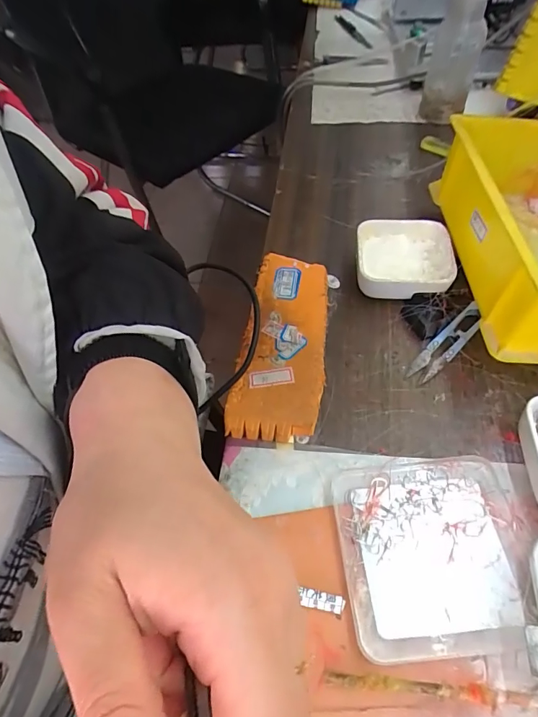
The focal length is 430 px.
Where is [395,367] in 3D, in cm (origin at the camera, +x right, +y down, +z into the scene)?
(10.2, 0.7, 34.8)

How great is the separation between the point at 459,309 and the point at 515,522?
0.566ft

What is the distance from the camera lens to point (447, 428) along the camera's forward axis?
31.2 centimetres

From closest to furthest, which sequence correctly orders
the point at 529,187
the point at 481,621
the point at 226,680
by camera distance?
the point at 226,680
the point at 481,621
the point at 529,187

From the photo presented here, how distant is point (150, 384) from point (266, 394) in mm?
139

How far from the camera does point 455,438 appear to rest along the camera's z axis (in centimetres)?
30.6

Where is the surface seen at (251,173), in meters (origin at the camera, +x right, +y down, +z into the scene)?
(-0.079, -0.829, 1.931)

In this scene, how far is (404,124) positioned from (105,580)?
64.9 cm

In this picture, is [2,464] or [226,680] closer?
[226,680]

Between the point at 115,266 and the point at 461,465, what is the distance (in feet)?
0.842

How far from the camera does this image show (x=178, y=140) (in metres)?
1.068

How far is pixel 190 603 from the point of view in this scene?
0.373 feet

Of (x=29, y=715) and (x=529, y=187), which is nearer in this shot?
(x=29, y=715)

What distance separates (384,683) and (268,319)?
0.848 ft

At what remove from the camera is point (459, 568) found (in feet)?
0.837

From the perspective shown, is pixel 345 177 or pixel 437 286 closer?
pixel 437 286

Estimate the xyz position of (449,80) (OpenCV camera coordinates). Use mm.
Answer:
(224, -345, 534)

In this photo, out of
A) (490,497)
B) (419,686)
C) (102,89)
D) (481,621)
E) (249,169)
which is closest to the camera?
(419,686)

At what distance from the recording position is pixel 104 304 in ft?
0.767

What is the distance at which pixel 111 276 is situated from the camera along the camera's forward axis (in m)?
0.249

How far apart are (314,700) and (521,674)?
0.109m

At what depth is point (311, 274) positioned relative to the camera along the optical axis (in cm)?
40.1

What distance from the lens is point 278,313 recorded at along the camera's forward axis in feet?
1.239
